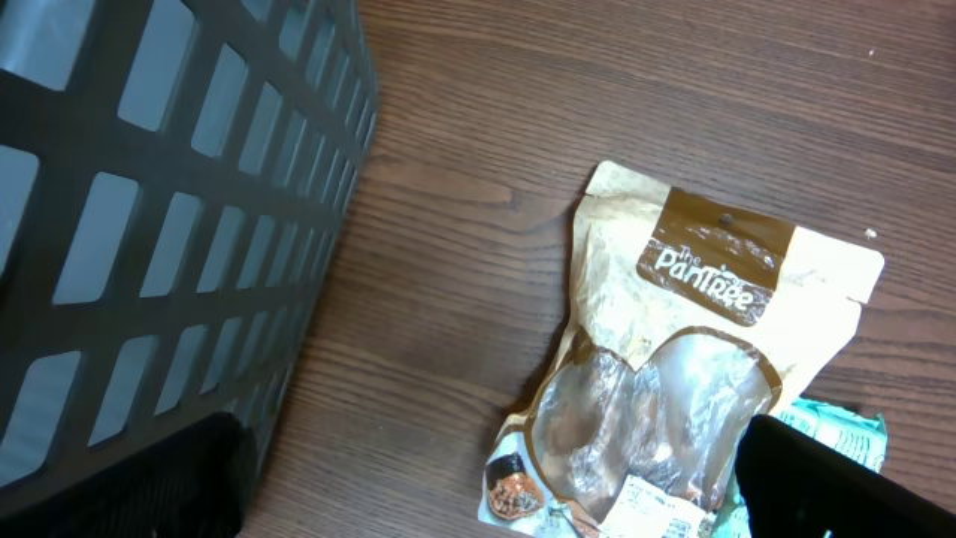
Q1. In the real world, how wide is the label at (714, 251), in cm? Tell me briefly.
A1. The real-world width of the label at (714, 251) is close to 7.0 cm.

